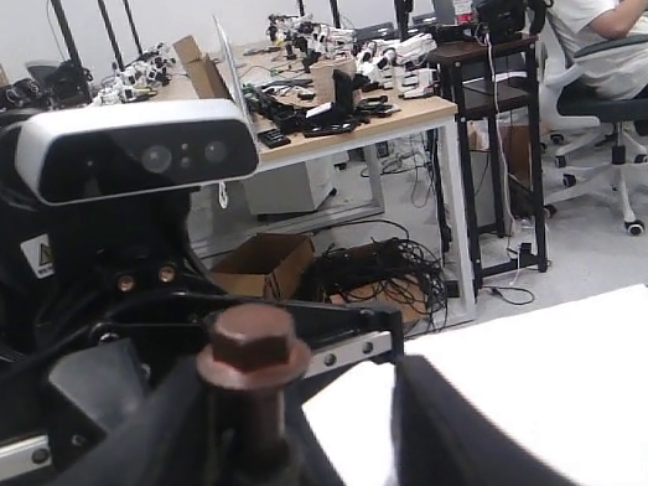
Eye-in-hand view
1. From where this photo was taken, how far away is the spot at (203, 316)?
Options: 0.20 m | 0.38 m
0.20 m
2. How do the spot at (324, 51) and the spot at (295, 247) compare, which is closer to the camera?
Options: the spot at (324, 51) | the spot at (295, 247)
the spot at (295, 247)
3. Need depth of the spot at (380, 425) from the camera.
Options: 0.64 m | 0.21 m | 0.37 m | 0.12 m
0.64 m
4. Distance from the spot at (380, 425) to the spot at (295, 247)?
Options: 6.71 m | 1.70 m | 13.32 m | 3.38 m
1.70 m
5. what is distance of the spot at (136, 352) to the camera
Options: 0.37 m | 0.19 m
0.19 m
